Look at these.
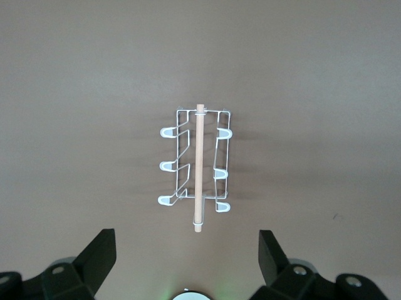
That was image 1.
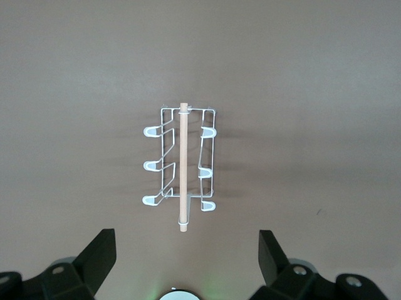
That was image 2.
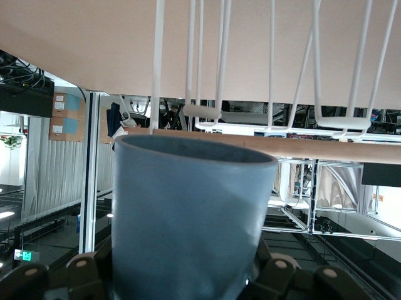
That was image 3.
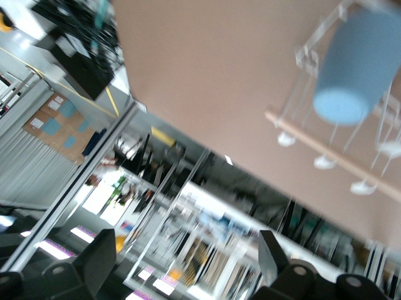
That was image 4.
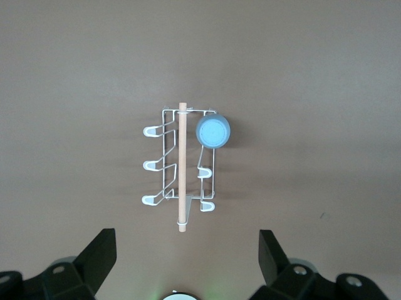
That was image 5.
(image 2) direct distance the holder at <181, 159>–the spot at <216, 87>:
23.9cm
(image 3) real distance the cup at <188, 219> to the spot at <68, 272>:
5.7cm
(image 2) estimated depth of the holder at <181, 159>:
44.9cm
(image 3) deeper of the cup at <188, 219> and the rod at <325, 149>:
the rod
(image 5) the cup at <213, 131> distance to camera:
45.4cm
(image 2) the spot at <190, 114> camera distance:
60.7cm
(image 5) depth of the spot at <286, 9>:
56.5cm
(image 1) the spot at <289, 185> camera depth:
63.8cm
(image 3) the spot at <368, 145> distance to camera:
16.8cm
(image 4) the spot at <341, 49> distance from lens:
24.8cm
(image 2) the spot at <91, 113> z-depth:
60.8cm
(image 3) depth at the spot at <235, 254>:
10.8cm
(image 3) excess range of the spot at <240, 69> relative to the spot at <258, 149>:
35.1cm
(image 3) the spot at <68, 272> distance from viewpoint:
10.1cm
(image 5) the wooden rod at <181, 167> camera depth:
45.4cm
